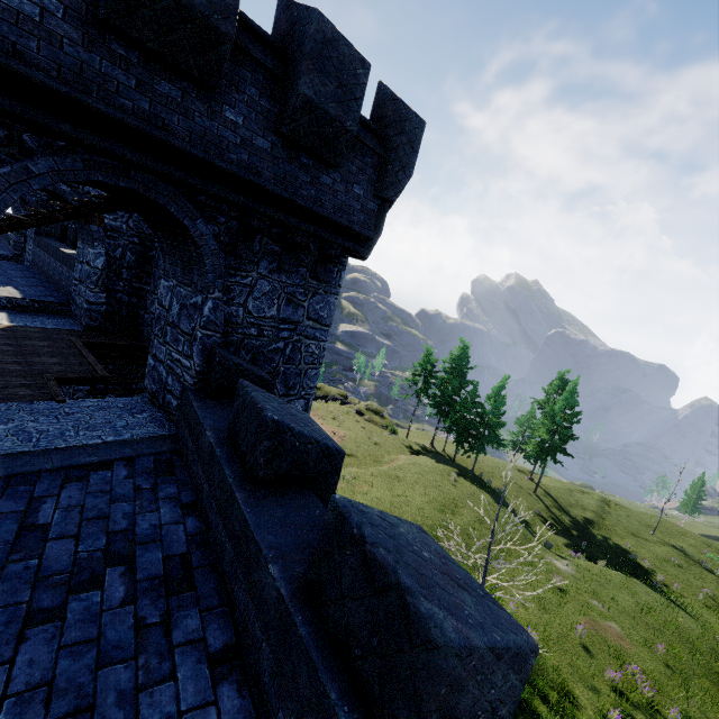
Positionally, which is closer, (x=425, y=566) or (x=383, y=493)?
(x=425, y=566)

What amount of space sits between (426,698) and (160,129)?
260 inches

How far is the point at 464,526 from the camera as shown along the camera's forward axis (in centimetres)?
2492

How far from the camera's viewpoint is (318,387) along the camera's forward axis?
5734 cm

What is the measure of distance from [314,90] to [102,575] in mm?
7268

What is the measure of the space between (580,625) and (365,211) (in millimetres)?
23492

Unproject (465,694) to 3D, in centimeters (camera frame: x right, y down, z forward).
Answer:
(62, 195, 209)

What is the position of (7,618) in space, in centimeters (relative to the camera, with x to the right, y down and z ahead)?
(-315, 232, 322)

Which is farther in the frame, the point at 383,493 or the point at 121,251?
the point at 383,493

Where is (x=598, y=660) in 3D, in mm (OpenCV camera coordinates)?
(11414, 14368, 17188)

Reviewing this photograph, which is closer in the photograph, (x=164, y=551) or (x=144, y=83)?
(x=164, y=551)

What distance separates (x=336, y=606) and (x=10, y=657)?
2.78m

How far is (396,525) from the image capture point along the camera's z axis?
3135mm

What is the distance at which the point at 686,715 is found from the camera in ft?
51.4

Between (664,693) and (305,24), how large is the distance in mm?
27648

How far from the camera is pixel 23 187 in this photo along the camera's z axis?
4453 mm

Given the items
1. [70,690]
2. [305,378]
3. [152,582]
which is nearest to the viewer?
[70,690]

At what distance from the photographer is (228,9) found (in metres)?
4.66

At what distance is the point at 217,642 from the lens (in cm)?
350

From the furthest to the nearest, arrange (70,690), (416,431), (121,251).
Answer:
1. (416,431)
2. (121,251)
3. (70,690)

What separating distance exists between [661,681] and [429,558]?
24159 mm

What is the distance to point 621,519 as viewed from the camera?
38844mm

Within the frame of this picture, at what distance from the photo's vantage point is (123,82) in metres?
4.53
